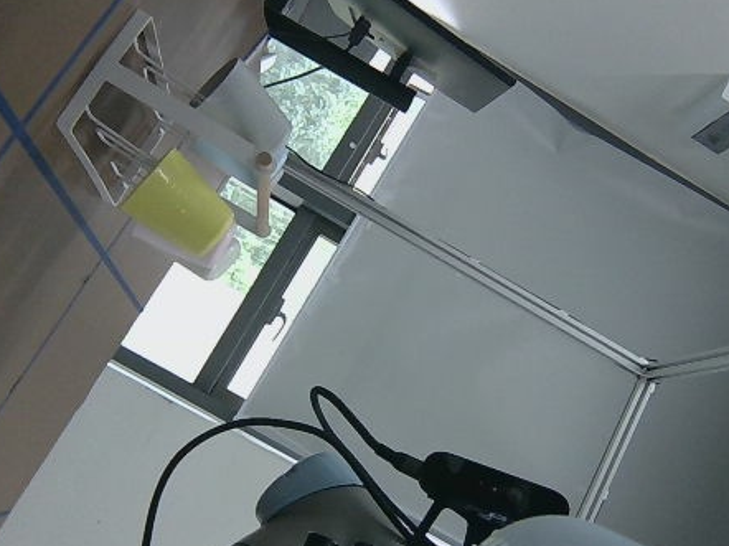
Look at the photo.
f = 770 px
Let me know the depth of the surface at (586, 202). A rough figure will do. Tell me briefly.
3.0 m from the camera.

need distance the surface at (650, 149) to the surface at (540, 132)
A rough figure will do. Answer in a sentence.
The distance is about 0.4 m.

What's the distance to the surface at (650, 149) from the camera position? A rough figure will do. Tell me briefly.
Looks like 3.1 m.

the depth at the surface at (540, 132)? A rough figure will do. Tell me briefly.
Somewhere near 3.1 m.

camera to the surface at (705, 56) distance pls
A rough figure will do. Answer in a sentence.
The camera is 2.5 m from the surface at (705, 56).

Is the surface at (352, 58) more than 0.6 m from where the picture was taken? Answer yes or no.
yes

